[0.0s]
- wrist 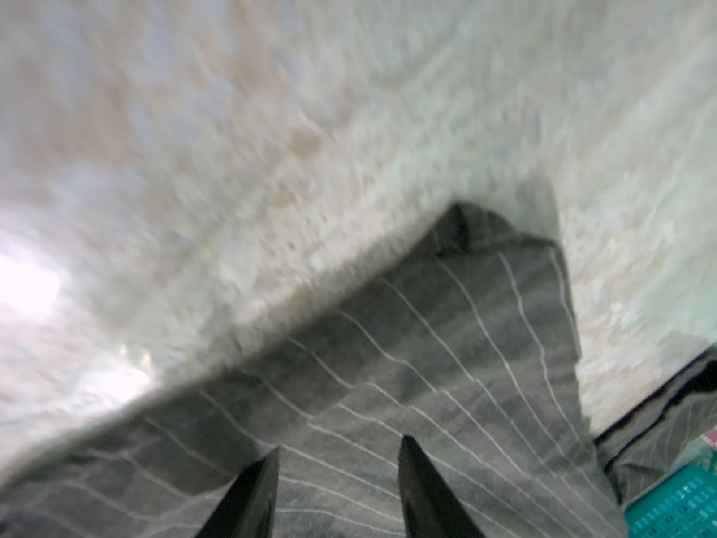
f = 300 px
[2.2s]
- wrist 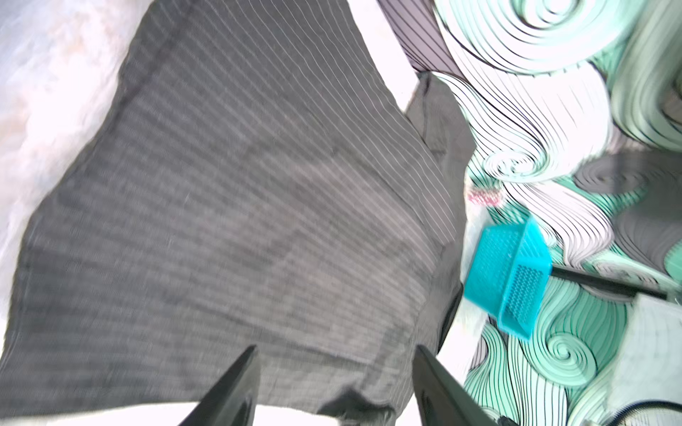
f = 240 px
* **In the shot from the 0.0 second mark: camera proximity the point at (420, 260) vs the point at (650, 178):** point at (420, 260)
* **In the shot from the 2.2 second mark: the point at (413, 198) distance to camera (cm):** 45.2
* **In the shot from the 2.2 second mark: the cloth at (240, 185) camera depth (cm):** 26.2
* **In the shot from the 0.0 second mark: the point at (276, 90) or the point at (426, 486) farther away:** point at (426, 486)
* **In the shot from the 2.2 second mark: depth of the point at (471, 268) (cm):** 63.7
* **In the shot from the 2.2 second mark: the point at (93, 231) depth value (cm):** 19.7
